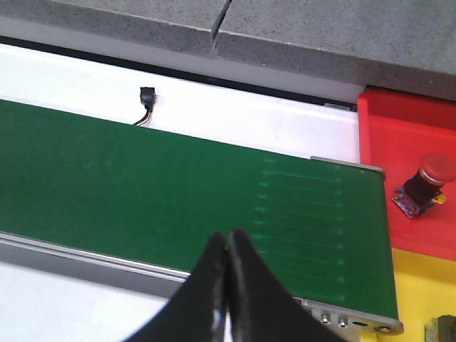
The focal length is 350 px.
**What translation, sideways and vertical only, points the jaws at the yellow tray at (413, 286)? Use centimeters.**
right: 18.6 centimetres, then down: 17.2 centimetres

**Would you say the red button at (427, 179) is less than 60 centimetres from the gripper's fingertips? Yes or no?**
yes

**After going 9 centimetres forward, am I still short of the yellow tray at (413, 286)? Yes or no?**
yes

